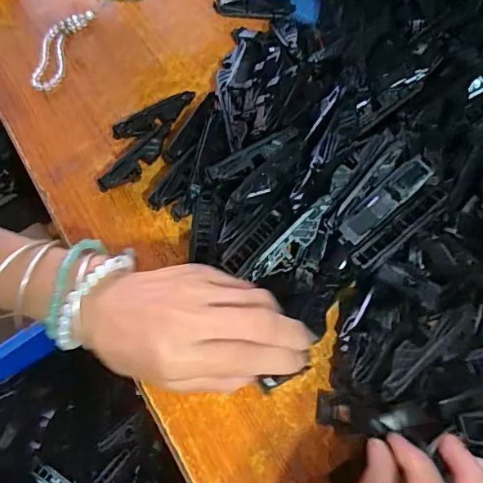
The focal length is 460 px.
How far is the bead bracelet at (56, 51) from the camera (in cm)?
45.4
